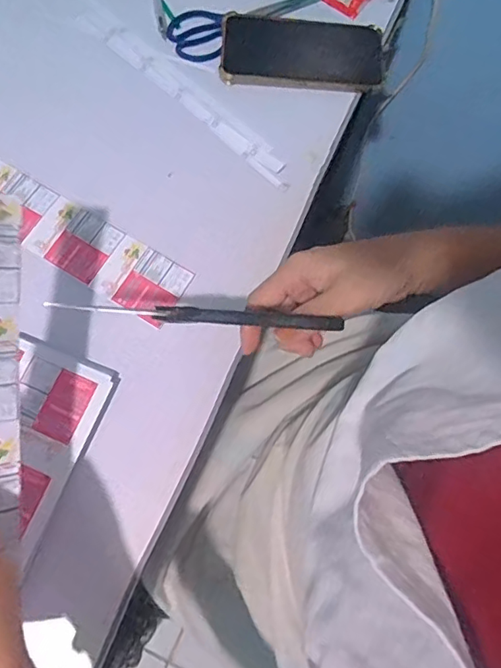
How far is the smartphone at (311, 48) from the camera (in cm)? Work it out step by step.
Opposite edges: (221, 48), (384, 58)
Actual size parallel to the image plane ≈ 16.6 cm
Size in pixels = √((384 − 221)² + (58 − 48)²) = 163 px
Focal length ≈ 520 px
Distance from the camera = focal length × actual size ÷ size in pixels = 520 × 16.6 ÷ 163 = 53.0 cm
